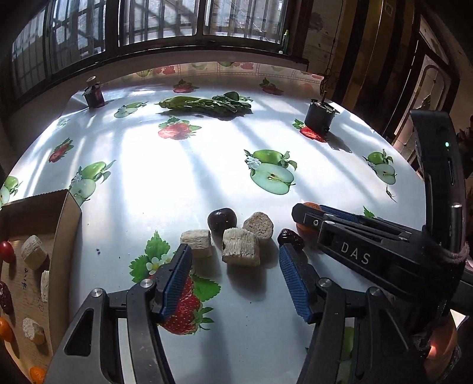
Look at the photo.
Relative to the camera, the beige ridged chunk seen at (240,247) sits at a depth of 134 mm.
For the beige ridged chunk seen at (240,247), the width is 29 mm.
